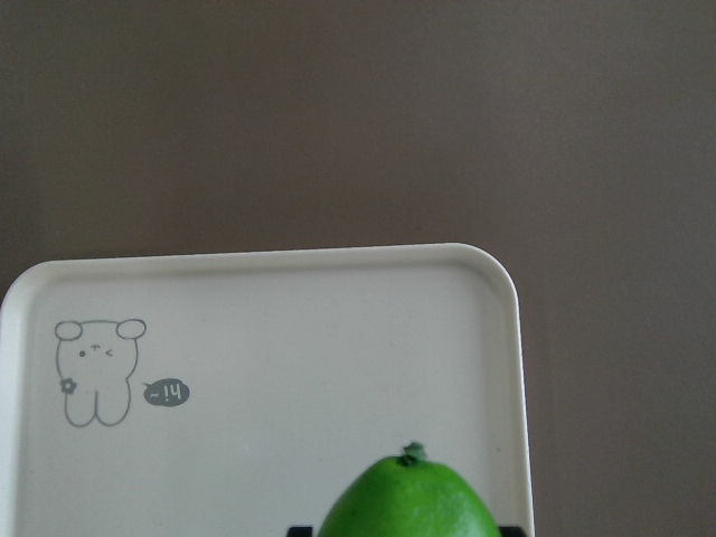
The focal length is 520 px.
**Question:** From where this photo was taken, how far away is the spot at (x=680, y=72)?
(A) 11.7 inches
(B) 20.0 inches
(C) 6.8 inches
(D) 34.2 inches
**Answer:** A

**Question:** Along the viewing direction, how far away is the spot at (x=303, y=135)?
(A) 58.2 inches
(B) 12.6 inches
(C) 27.1 inches
**Answer:** B

**Question:** Camera-to-spot at (x=185, y=195) range?
(A) 7.3 inches
(B) 12.8 inches
**Answer:** B

**Question:** depth of the spot at (x=310, y=323)
(A) 3.2 inches
(B) 4.9 inches
(C) 11.9 inches
(D) 7.7 inches
**Answer:** C

**Question:** In this picture, how far from the camera is the spot at (x=258, y=233)?
(A) 27.0 inches
(B) 12.4 inches
(C) 5.7 inches
**Answer:** B

